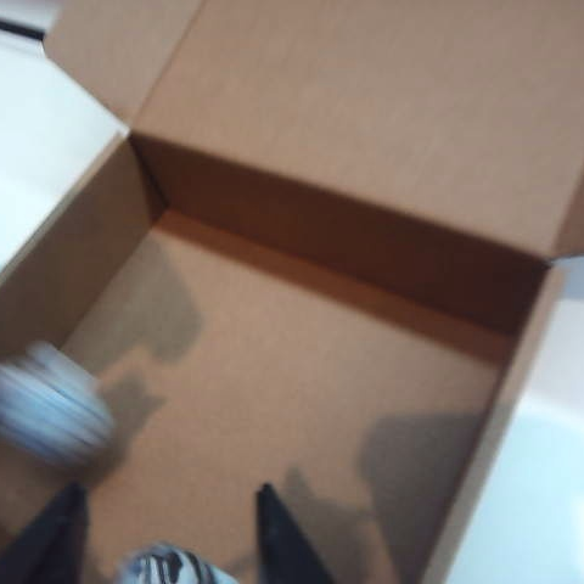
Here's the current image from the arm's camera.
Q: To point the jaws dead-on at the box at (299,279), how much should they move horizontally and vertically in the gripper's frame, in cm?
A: It's 4.2 cm to the right and 6.0 cm down.
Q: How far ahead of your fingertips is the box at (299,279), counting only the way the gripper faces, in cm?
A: Roughly 18.1 cm.
